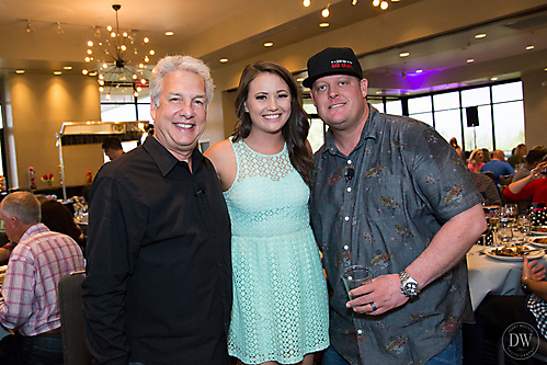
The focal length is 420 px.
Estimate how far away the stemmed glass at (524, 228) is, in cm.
359.9
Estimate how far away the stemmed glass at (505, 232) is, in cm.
332.4
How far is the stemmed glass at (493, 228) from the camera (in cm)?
348.6
